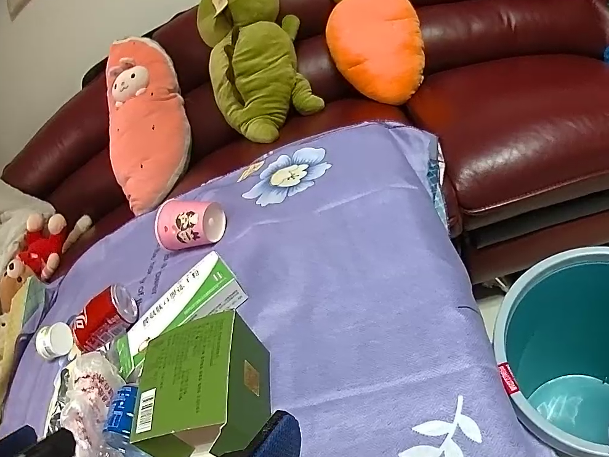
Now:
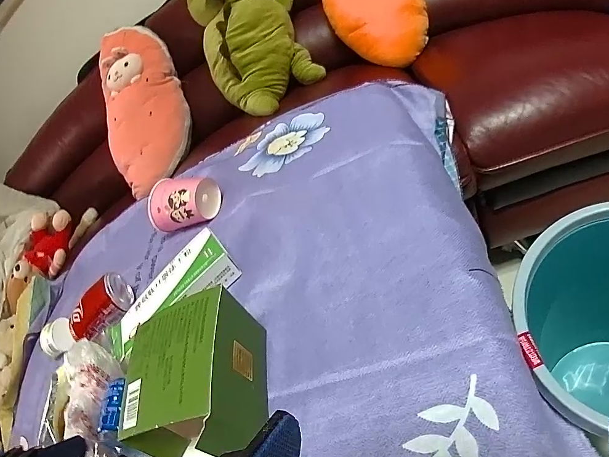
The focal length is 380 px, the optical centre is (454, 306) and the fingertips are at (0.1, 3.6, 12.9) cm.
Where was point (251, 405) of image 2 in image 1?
[258, 416]
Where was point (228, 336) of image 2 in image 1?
[240, 355]
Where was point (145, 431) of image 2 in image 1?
[158, 436]
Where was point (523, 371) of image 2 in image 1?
[502, 395]
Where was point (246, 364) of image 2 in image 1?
[254, 381]
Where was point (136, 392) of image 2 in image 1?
[150, 399]
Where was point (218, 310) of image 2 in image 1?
[232, 332]
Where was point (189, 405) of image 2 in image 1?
[206, 414]
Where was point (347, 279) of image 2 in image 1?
[351, 309]
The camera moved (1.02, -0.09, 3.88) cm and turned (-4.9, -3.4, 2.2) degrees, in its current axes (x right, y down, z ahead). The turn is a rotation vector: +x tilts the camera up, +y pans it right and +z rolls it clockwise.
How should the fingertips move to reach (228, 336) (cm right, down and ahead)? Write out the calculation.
Same point in image 1: (240, 355)
Lens distortion: too large to triangulate
Depth by eye ≈ 21.0 cm
Right of the camera ≈ -14.3 cm
Down from the camera ≈ 1.9 cm
From the fingertips = (right, down, depth) − fingertips = (-14.3, 1.9, 21.0) − (0.1, 3.6, 12.9) = (-14.4, -1.7, 8.1) cm
Is that point where the fingertips would close? no
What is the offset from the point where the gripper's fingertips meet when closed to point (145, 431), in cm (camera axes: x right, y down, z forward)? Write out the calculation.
Same point in image 1: (158, 436)
Lens distortion: too large to triangulate
Depth by eye ≈ 16.2 cm
Right of the camera ≈ -18.5 cm
Down from the camera ≈ 7.5 cm
From the fingertips = (right, down, depth) − fingertips = (-18.5, 7.5, 16.2) − (0.1, 3.6, 12.9) = (-18.6, 3.9, 3.3) cm
Is that point where the fingertips would close? no
